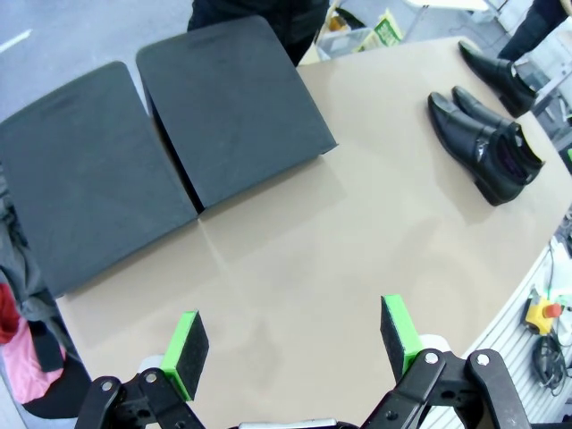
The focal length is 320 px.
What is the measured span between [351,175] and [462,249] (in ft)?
0.802

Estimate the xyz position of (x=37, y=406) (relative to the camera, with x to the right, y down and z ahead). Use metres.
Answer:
(-0.734, 0.547, 0.629)

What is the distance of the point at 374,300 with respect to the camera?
0.461m

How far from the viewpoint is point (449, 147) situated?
1.926 feet

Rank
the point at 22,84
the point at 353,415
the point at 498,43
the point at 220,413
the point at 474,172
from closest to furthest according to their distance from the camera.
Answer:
the point at 220,413 < the point at 353,415 < the point at 474,172 < the point at 22,84 < the point at 498,43

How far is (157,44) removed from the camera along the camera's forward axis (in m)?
0.390

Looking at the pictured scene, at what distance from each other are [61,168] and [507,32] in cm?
438.4

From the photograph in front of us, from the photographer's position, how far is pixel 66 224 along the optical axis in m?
0.333

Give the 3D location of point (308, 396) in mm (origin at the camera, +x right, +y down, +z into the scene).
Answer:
(30, 240, 397)

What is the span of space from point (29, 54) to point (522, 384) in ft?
9.095

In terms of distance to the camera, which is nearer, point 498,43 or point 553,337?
point 553,337

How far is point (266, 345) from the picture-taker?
41.2cm

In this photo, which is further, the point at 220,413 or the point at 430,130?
the point at 430,130

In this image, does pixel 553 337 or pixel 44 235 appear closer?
pixel 44 235

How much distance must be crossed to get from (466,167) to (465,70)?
34.6cm

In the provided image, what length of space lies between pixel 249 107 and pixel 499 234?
0.528m

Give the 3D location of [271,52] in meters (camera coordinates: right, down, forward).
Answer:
(-0.023, -0.254, 0.447)

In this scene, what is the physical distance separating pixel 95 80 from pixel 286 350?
1.474ft

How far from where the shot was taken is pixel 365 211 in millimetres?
509

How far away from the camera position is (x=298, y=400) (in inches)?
15.46

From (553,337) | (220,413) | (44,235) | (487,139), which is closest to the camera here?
(44,235)

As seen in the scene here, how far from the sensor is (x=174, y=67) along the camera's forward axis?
0.396 m

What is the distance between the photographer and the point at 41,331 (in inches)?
26.02
